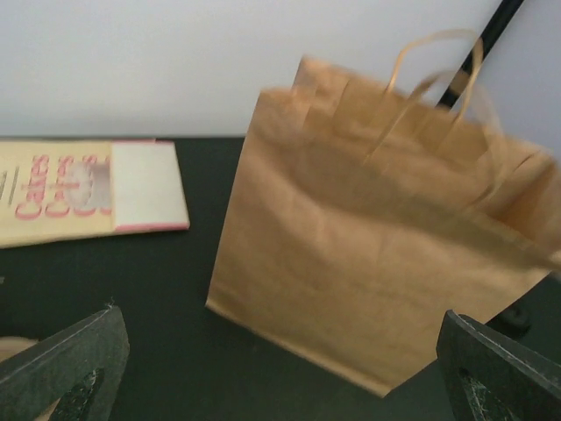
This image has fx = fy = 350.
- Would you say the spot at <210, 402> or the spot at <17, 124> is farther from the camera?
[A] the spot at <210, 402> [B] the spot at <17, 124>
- [B]
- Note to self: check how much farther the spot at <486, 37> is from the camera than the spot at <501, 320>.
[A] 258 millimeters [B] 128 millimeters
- [A]
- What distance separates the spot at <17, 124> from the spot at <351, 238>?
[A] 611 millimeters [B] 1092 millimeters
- [A]
